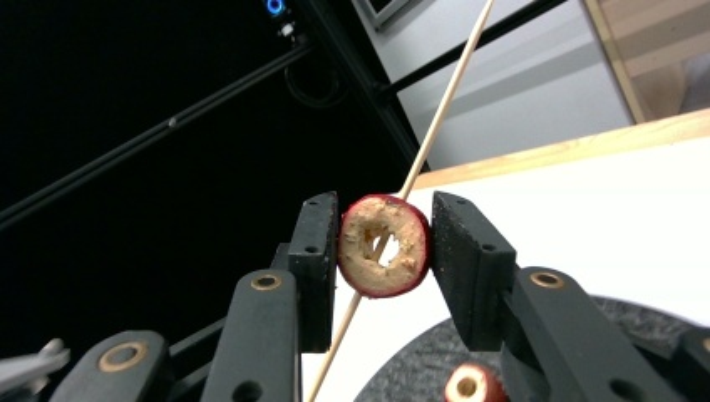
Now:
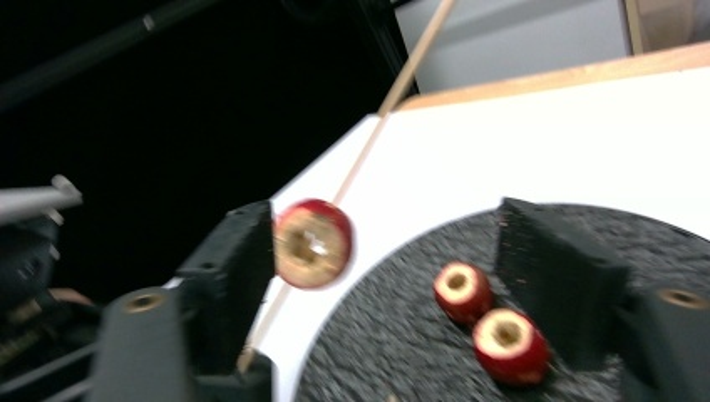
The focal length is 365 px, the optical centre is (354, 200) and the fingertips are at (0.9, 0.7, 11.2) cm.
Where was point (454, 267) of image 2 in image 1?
[464, 369]
